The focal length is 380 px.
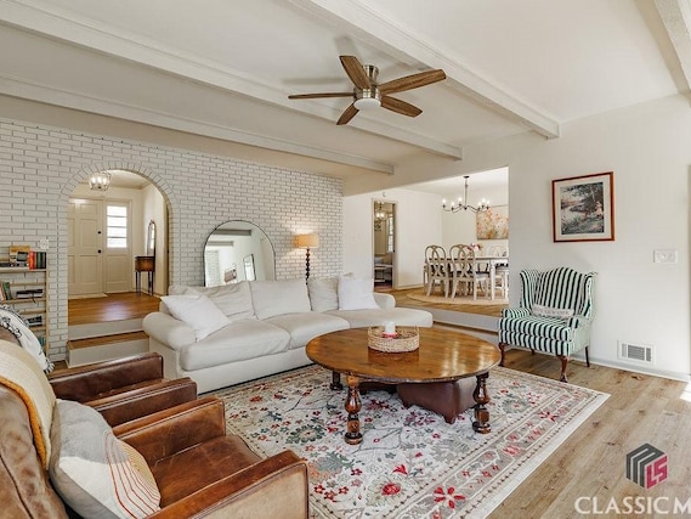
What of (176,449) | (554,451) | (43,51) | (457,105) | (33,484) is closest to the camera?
(33,484)

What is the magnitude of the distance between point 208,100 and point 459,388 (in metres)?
3.24

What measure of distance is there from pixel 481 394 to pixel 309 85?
272 cm

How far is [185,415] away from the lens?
151 centimetres

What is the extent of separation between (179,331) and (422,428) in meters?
1.98

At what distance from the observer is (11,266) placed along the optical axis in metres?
3.73

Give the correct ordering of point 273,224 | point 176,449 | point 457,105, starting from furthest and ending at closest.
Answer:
1. point 273,224
2. point 457,105
3. point 176,449

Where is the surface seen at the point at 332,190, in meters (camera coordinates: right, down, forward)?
(-0.25, -1.28, 6.94)

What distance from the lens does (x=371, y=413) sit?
2.63 metres

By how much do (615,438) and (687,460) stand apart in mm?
328

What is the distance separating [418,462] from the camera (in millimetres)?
2069

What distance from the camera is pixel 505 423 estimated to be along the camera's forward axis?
251 cm

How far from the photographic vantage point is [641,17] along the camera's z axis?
2330 mm

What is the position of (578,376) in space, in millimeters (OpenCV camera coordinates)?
(2131, 1066, 3512)

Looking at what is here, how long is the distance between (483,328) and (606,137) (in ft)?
8.67

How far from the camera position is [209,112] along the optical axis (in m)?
3.78

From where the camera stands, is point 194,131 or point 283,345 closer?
point 283,345

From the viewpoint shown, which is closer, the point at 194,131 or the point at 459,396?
the point at 459,396

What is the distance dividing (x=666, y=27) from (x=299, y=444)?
3236 millimetres

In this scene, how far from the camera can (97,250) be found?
24.8 feet

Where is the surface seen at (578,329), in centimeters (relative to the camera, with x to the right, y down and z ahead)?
(208, 63, 342)

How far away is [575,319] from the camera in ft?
11.4

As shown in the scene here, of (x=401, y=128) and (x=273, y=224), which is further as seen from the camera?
(x=273, y=224)
